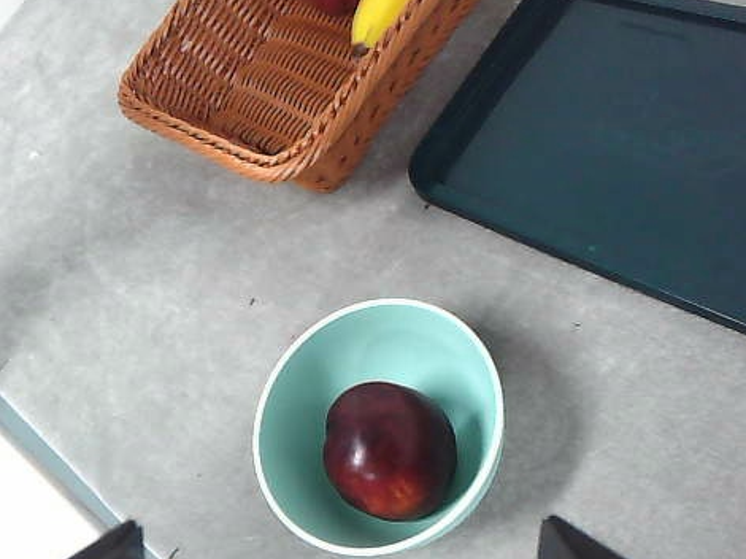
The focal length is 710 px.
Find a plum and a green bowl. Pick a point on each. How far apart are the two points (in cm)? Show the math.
Plum: pixel (391, 448), depth ~ 30.9 cm
Green bowl: pixel (299, 389), depth ~ 36.0 cm
Gap across the image ~ 4.9 cm
Depth gap = 36.0 - 30.9 = 5.1 cm
Distance = sqrt(gap across the image**2 + depth gap**2) = sqrt(4.9**2 + 5.1**2) = 7.1 cm
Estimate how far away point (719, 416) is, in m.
0.309
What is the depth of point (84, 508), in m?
0.444
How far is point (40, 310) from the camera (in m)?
0.526
